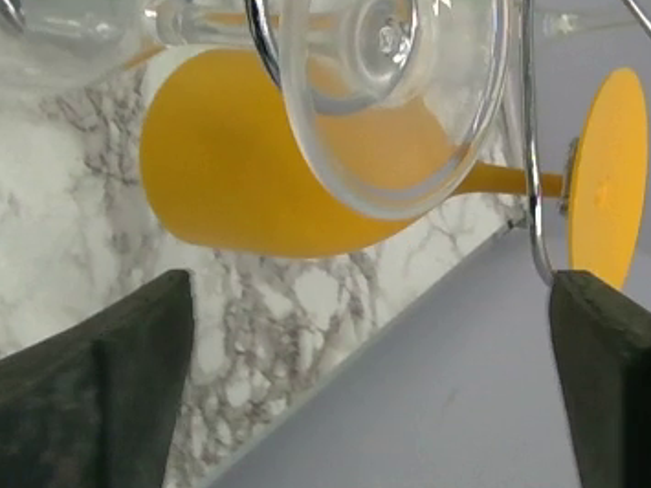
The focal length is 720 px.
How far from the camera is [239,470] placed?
0.626 meters

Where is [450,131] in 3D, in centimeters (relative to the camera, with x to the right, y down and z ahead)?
(2.7, -2.5, 15.6)

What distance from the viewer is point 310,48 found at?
5.07 inches

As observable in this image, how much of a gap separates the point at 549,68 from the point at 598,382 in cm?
63.6

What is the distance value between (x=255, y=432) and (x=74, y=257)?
0.210 meters

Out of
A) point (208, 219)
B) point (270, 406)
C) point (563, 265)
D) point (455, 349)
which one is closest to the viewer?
point (563, 265)

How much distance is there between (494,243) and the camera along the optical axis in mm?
783

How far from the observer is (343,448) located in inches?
24.25

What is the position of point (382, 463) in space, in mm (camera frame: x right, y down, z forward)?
(47, 175, 590)

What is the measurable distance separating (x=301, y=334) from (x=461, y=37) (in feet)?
1.521

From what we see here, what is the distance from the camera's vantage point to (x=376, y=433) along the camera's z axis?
62.1 cm

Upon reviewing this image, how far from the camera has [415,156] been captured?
151 mm

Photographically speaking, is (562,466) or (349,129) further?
(562,466)

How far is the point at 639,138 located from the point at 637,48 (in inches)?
17.79

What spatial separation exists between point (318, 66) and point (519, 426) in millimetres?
511

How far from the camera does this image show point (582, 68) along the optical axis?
0.663 meters

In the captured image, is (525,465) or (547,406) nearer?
(525,465)

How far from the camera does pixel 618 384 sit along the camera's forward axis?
102 mm

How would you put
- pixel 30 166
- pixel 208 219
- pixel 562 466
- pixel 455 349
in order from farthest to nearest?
pixel 455 349
pixel 562 466
pixel 30 166
pixel 208 219

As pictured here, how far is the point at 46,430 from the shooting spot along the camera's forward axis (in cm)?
9.1

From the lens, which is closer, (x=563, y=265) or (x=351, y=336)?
(x=563, y=265)

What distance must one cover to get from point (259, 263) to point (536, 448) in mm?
258

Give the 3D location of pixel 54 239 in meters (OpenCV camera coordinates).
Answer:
(-0.160, -0.004, 0.450)
